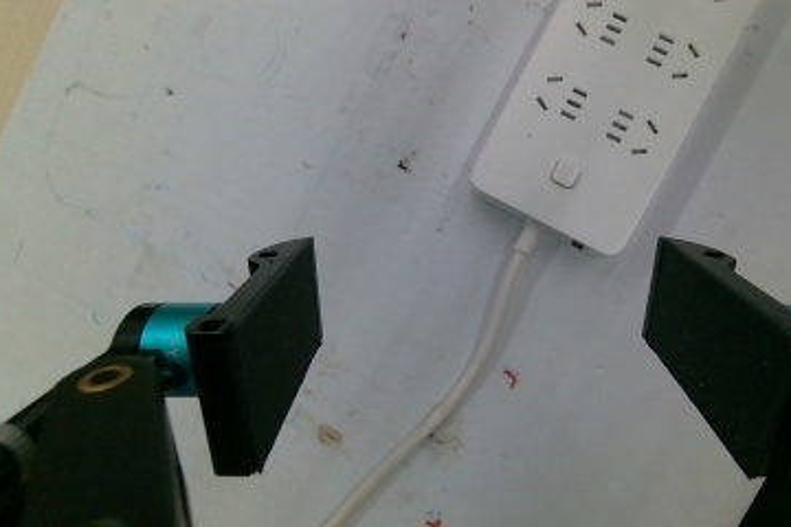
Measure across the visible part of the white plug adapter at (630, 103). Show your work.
Actual span ~ 8.6 cm
Opposite edges: (533, 50), (685, 133)
Apparent span = sqrt((685 - 533)**2 + (133 - 50)**2) = 173 px
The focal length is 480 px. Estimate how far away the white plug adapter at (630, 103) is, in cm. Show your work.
Depth = focal length * actual span / apparent span = 480 * 8.6 / 173 = 23.9 cm
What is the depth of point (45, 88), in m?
0.300
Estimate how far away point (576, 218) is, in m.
0.237
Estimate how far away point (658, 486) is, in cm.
26.0
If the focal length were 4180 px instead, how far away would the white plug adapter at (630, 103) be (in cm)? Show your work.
Depth = focal length * actual span / apparent span = 4180 * 8.6 / 173 = 207.8 cm
